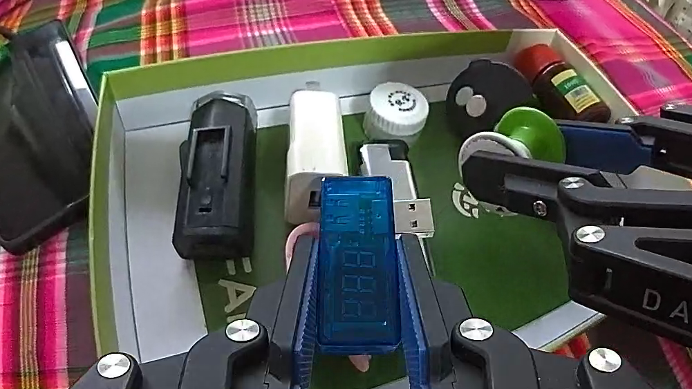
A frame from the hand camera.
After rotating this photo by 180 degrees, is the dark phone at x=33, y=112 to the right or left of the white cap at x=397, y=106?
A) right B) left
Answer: A
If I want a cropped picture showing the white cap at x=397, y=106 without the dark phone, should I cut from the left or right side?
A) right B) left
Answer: B
